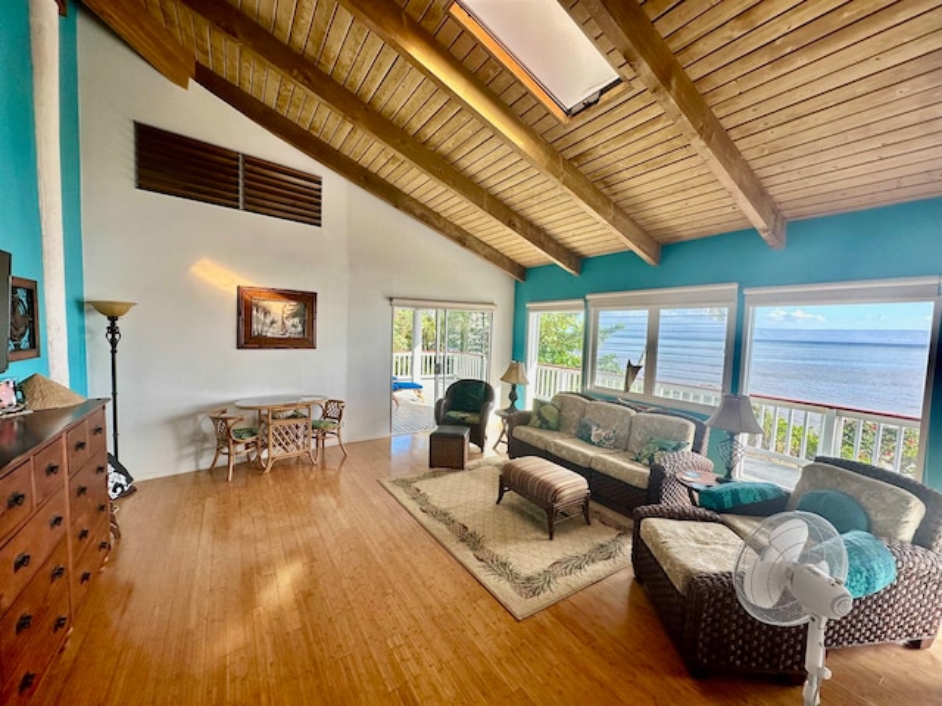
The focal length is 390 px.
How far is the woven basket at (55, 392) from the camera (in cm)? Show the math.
Opposite edges: (25, 404), (84, 398)
Physical size ≈ 31.9 cm
Size in the image = √((84 − 25)² + (404 − 398)²) = 59 px
Distance = focal length × physical size / size in the image = 390 × 31.9 / 59 = 210.9 cm
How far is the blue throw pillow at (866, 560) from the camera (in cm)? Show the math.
Opposite edges: (858, 530), (858, 598)
Physical size ≈ 30.5 cm
Size in the image = 598 − 530 = 68 px
Distance = focal length × physical size / size in the image = 390 × 30.5 / 68 = 174.9 cm
